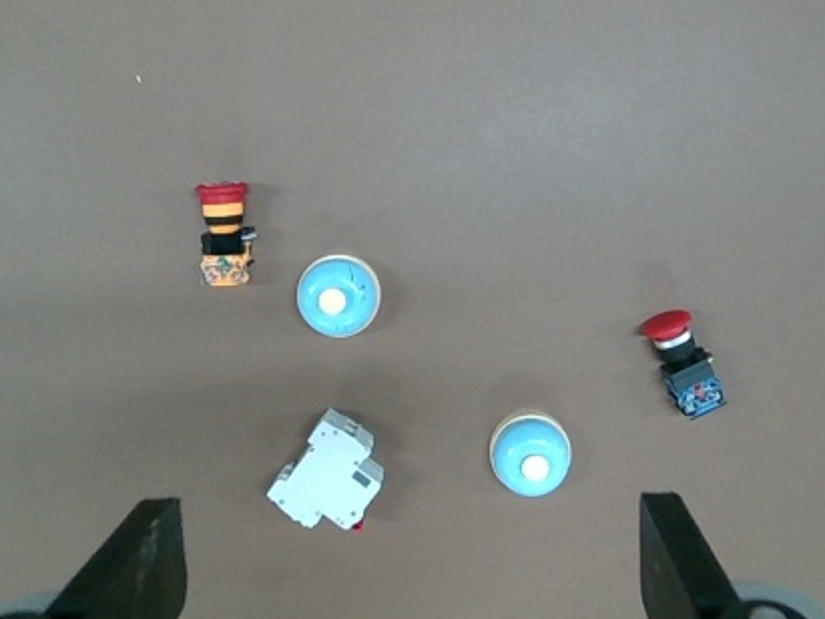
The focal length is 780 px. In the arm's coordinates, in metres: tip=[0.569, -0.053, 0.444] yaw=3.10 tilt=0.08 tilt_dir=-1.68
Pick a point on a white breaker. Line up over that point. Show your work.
White breaker: at (330, 483)
Spot straight below the gripper: (440, 281)
Offset right in the picture ~ -0.084 m
Offset up in the picture ~ -0.148 m
Picture right, in the arm's axes = (cos(yaw), sin(yaw)) = (cos(3.10), sin(3.10)) = (-0.999, 0.042)
Picture up, in the arm's axes = (-sin(yaw), cos(yaw)) = (-0.042, -0.999)
Move = offset right * picture right + offset up * picture up = -0.084 * (-0.999, 0.042) + (-0.148) * (-0.042, -0.999) = (0.090, 0.144) m
Target = tip + move = (0.569, -0.053) + (0.090, 0.144) = (0.659, 0.091) m
Length of the move = sqrt(0.090**2 + 0.144**2) = 0.170 m
Lined up before the move (within 0.02 m)? 0.170 >= 0.02, so no
